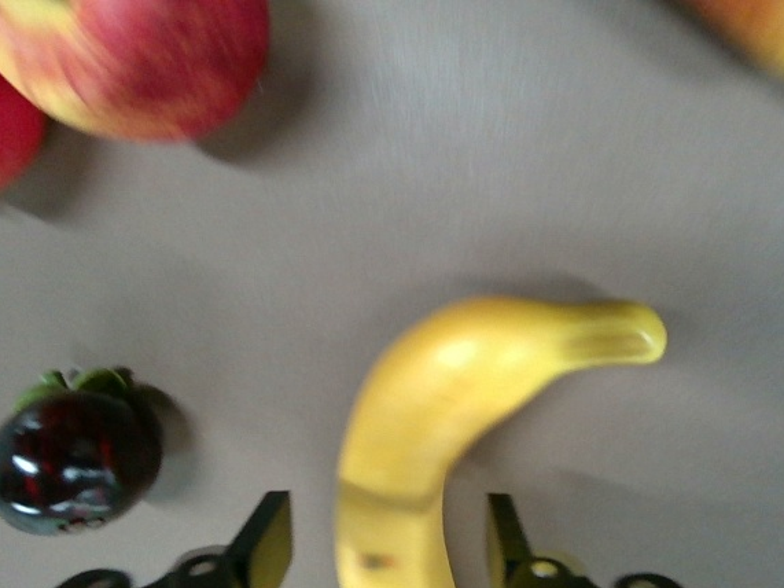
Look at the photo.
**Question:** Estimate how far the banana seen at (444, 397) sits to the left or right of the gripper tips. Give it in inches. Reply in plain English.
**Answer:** Lining my fingers up with the banana seen at (444, 397) takes a sideways move of 0.7in to the right.

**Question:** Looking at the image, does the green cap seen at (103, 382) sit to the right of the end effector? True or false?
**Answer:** false

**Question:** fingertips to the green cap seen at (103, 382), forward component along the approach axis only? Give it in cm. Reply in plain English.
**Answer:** Projected onto the approach axis, the distance from the fingertips to the green cap seen at (103, 382) comes to 6.4cm.

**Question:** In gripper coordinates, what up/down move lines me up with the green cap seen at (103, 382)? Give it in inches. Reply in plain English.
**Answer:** The TCP, moving up or down in gripper coordinates to center on the green cap seen at (103, 382), needs to go 1.4in up.

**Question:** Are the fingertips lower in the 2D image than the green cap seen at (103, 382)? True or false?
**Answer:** True.

